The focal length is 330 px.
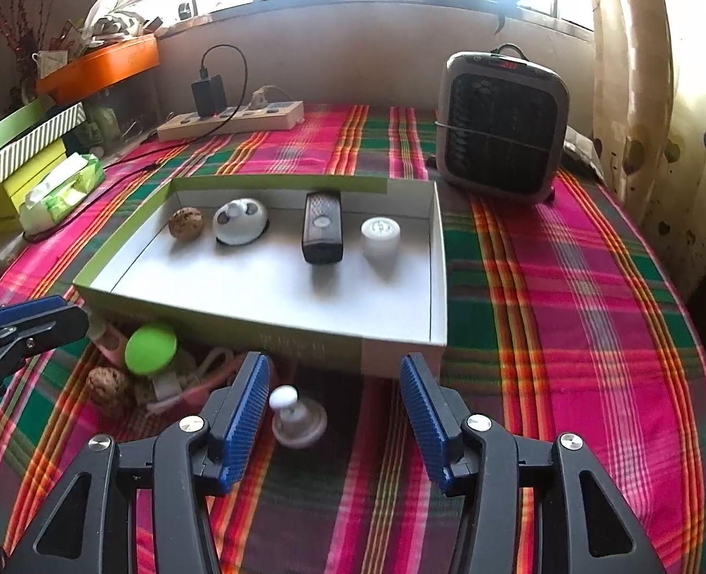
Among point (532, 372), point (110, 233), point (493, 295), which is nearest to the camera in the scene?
point (532, 372)

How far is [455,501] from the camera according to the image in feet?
0.391

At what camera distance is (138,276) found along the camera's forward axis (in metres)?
0.219

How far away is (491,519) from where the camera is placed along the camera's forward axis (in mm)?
48

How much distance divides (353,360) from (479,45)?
561 millimetres

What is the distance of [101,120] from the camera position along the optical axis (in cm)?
41.4

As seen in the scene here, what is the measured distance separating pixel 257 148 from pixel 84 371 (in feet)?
1.058

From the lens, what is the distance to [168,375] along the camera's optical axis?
0.145 metres

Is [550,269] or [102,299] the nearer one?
[102,299]

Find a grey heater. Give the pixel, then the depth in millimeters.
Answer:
(501, 135), 233 millimeters

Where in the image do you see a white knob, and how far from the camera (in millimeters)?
[294, 418], 131 millimeters

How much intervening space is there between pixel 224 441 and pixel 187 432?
0.010 m

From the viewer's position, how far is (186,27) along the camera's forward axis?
438 millimetres

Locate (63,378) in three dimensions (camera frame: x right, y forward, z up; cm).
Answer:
(-20.0, 15.4, -6.7)

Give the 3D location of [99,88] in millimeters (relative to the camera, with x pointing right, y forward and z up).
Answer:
(-440, 360, 348)

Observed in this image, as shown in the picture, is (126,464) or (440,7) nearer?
(126,464)

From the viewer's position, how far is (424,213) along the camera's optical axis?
0.252 m

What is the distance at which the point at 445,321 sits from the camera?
14.6 cm
